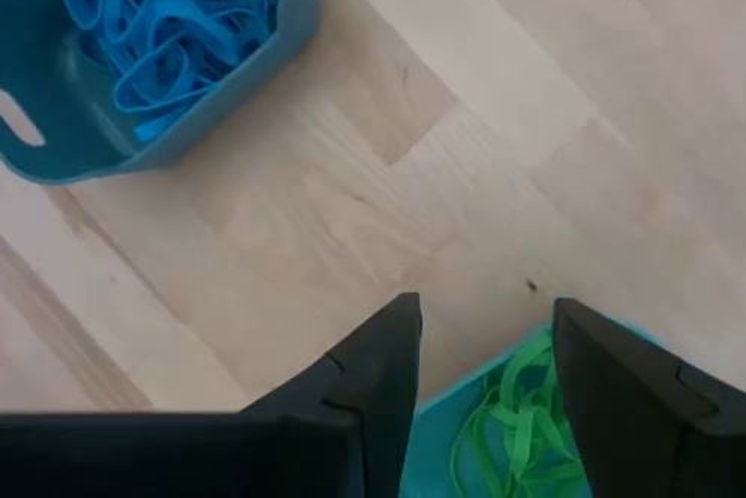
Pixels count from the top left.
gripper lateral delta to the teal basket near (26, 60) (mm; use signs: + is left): 214
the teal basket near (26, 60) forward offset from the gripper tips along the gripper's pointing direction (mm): 152
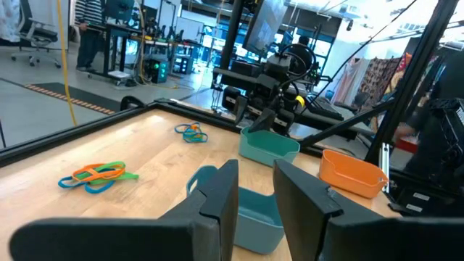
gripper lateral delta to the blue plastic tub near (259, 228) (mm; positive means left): -22
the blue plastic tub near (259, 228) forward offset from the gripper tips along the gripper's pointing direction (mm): 142
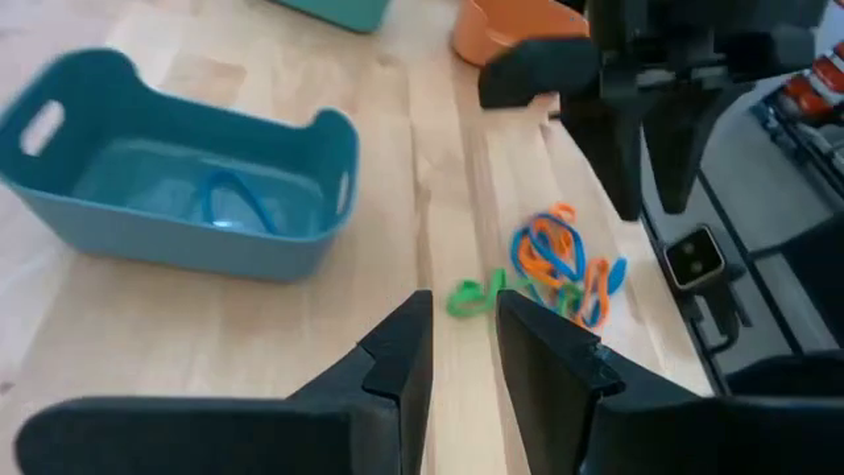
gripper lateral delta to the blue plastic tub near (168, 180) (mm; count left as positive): 167
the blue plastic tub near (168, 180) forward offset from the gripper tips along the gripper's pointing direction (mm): 157
